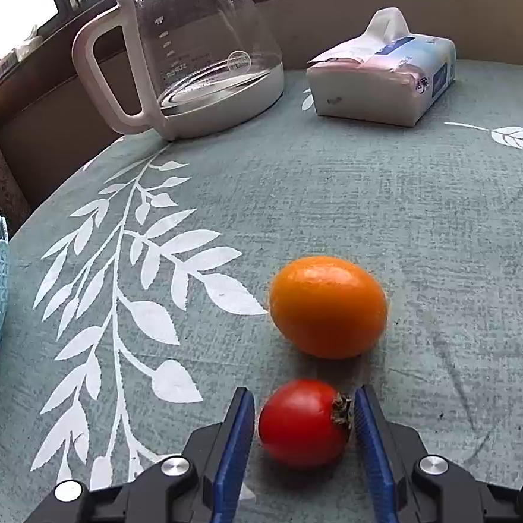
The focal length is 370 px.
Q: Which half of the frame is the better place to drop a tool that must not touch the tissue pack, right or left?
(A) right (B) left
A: B
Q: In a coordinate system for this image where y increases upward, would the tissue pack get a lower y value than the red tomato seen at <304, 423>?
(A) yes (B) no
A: B
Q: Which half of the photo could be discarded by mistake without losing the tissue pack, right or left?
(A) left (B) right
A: A
